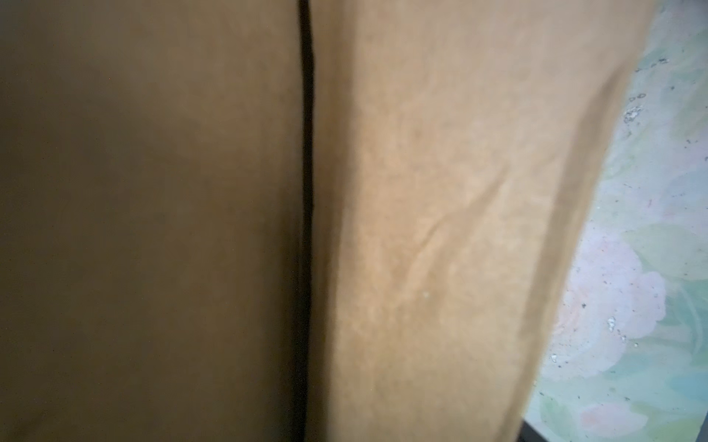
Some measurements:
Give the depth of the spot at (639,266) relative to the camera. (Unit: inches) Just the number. 6.9
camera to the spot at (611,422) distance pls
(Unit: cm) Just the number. 20.4
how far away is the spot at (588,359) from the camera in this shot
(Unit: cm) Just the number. 19.8
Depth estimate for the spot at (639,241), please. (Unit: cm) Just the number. 17.3
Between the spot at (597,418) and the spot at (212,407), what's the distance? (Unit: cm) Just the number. 30.6
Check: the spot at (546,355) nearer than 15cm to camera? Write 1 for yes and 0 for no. 0
